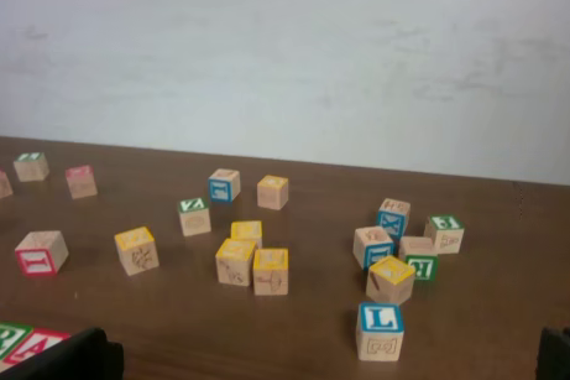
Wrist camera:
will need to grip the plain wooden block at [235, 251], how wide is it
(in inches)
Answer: About 1.3 inches across.
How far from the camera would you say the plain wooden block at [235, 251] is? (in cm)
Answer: I'd say 37.2 centimetres.
